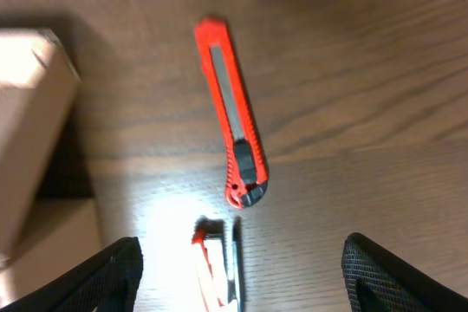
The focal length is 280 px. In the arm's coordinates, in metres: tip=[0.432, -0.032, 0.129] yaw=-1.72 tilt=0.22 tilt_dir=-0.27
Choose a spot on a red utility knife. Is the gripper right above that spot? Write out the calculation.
Red utility knife: pixel (246, 167)
Going straight down, the gripper lands at: (237, 164)
Error right in the image ≈ 0.007 m
Error up in the image ≈ -0.003 m
Image right, in the arm's axes = (cos(yaw), sin(yaw)) = (cos(-1.72), sin(-1.72)) = (-0.149, -0.989)
Image up, in the arm's axes = (-sin(yaw), cos(yaw)) = (0.989, -0.149)
Move = error right · image right + error up · image up = 0.007 · (-0.149, -0.989) + (-0.003) · (0.989, -0.149) = (-0.004, -0.006) m
New position = tip + move = (0.432, -0.032) + (-0.004, -0.006) = (0.428, -0.038) m
Distance to move = √((-0.004)² + (-0.006)²) = 0.007 m
Lined up (within 0.02 m)? 0.007 < 0.02, so yes
